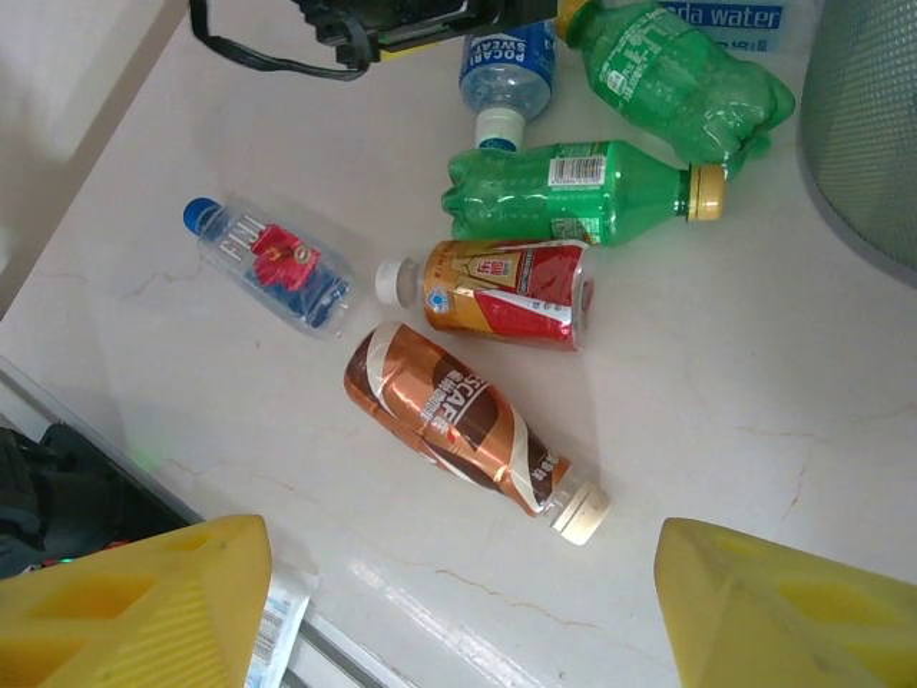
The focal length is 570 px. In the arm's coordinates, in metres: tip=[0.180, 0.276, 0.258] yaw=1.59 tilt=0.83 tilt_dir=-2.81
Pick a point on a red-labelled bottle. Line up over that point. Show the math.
Red-labelled bottle: at (495, 294)
Spot straight below the gripper: (598, 531)
Offset right in the image ≈ -0.044 m
Offset up in the image ≈ 0.125 m
Image right, in the arm's axes = (cos(yaw), sin(yaw)) = (cos(1.59), sin(1.59)) = (-0.019, 1.000)
Image up, in the arm's axes = (-sin(yaw), cos(yaw)) = (-1.000, -0.019)
Move = offset right * image right + offset up * image up = -0.044 * (-0.019, 1.000) + 0.125 * (-1.000, -0.019) = (-0.124, -0.046) m
Target = tip + move = (0.180, 0.276) + (-0.124, -0.046) = (0.056, 0.230) m
Length of the move = sqrt((-0.124)^2 + (-0.046)^2) = 0.132 m
Lined up already (within 0.02 m)? 0.132 >= 0.02, so no
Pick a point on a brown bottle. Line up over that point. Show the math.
Brown bottle: at (459, 423)
Spot straight below the gripper: (598, 531)
Offset right in the image ≈ -0.066 m
Offset up in the image ≈ 0.054 m
Image right, in the arm's axes = (cos(yaw), sin(yaw)) = (cos(1.59), sin(1.59)) = (-0.019, 1.000)
Image up, in the arm's axes = (-sin(yaw), cos(yaw)) = (-1.000, -0.019)
Move = offset right * image right + offset up * image up = -0.066 * (-0.019, 1.000) + 0.054 * (-1.000, -0.019) = (-0.053, -0.067) m
Target = tip + move = (0.180, 0.276) + (-0.053, -0.067) = (0.127, 0.209) m
Length of the move = sqrt((-0.053)^2 + (-0.067)^2) = 0.085 m
Lined up already (within 0.02 m)? 0.085 >= 0.02, so no
